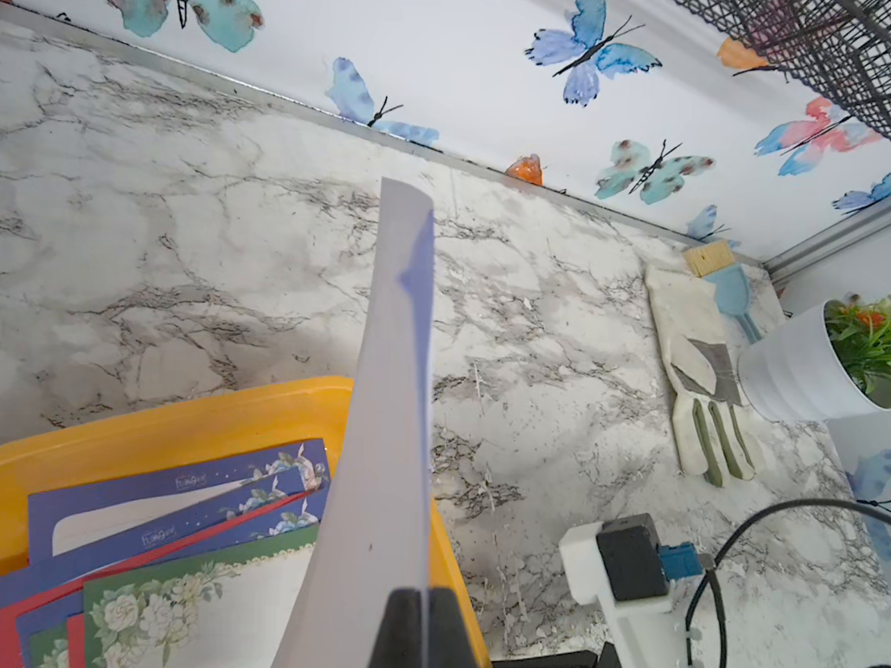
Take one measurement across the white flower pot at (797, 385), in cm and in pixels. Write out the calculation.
Physical span ≈ 10.8 cm
Edges: (758, 412), (839, 362)
Apparent span = √((839 − 758)² + (412 − 362)²) = 95 px
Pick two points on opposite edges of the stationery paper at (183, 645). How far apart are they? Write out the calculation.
Physical span ≈ 10.1 cm
Edges: (86, 645), (276, 645)
Apparent span = 276 − 86 = 190 px
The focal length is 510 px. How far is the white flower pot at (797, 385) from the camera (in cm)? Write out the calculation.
Distance from the camera = focal length × physical span / apparent span = 510 × 10.8 / 95 = 58.0 cm
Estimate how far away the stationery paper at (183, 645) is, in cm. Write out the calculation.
Distance from the camera = focal length × physical span / apparent span = 510 × 10.1 / 190 = 27.1 cm
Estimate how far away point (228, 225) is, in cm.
40.8
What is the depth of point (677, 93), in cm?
54.5
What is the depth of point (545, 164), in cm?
61.8
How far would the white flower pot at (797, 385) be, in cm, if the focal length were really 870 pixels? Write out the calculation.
Distance from the camera = focal length × physical span / apparent span = 870 × 10.8 / 95 = 98.9 cm
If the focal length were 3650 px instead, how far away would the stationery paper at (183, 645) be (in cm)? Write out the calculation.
Distance from the camera = focal length × physical span / apparent span = 3650 × 10.1 / 190 = 194.0 cm
